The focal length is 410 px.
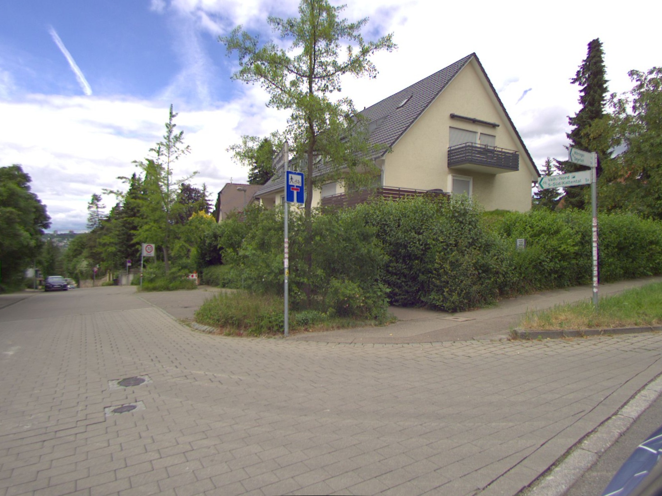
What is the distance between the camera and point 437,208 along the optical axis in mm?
12761

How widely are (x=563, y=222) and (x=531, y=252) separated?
2.31 meters

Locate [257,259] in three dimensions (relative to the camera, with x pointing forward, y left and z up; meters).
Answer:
(8.89, 1.60, -0.24)

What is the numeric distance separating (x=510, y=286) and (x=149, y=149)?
26.3 m

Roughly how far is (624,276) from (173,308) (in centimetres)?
1753

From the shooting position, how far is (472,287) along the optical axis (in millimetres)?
10321

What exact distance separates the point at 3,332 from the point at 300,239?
743cm

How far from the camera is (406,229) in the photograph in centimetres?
1164

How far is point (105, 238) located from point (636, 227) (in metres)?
65.2

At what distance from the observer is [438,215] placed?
11.1 m

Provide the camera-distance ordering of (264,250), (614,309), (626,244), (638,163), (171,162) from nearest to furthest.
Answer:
(614,309) → (264,250) → (626,244) → (638,163) → (171,162)

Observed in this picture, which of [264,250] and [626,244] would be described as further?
[626,244]

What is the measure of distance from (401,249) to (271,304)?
4.78m

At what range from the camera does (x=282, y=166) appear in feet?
27.7

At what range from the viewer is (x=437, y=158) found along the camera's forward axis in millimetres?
23200

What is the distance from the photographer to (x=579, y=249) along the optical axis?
46.3 feet

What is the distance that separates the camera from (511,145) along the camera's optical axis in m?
26.2

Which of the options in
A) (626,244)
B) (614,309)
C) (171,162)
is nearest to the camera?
(614,309)

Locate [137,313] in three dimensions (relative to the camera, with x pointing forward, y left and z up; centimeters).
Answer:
(1230, 586, -190)

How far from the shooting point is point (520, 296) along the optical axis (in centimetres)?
1172

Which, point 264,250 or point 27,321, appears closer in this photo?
point 264,250

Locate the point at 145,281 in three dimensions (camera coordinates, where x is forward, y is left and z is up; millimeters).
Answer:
(28600, 13025, -2285)

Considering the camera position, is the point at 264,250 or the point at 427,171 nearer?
the point at 264,250
